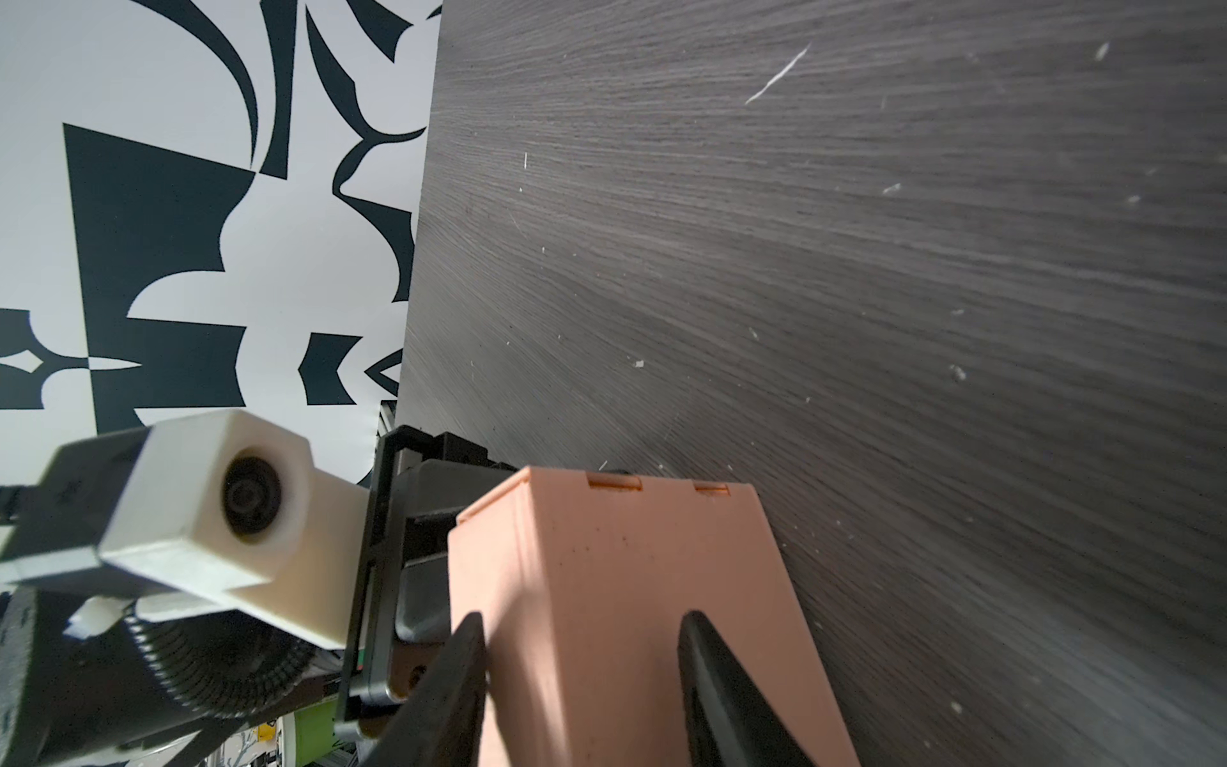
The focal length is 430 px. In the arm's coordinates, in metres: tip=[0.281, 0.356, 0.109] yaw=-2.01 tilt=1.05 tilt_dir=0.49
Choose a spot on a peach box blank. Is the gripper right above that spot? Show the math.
Peach box blank: pixel (585, 557)
Going straight down, the gripper lands at: (626, 616)
Gap right in the picture ≈ -0.002 m
Gap up in the picture ≈ 0.014 m
Picture right, in the arm's axes = (cos(yaw), sin(yaw)) = (cos(-2.01), sin(-2.01)) = (-0.425, -0.905)
Picture up, in the arm's axes = (-sin(yaw), cos(yaw)) = (0.905, -0.425)
Move = gap right × picture right + gap up × picture up = -0.002 × (-0.425, -0.905) + 0.014 × (0.905, -0.425) = (0.014, -0.004) m
New position = tip + move = (0.281, 0.356) + (0.014, -0.004) = (0.295, 0.352) m
Length of the move = √(0.014² + (-0.004)²) = 0.015 m
Lined up (within 0.02 m)? 0.015 < 0.02, so yes
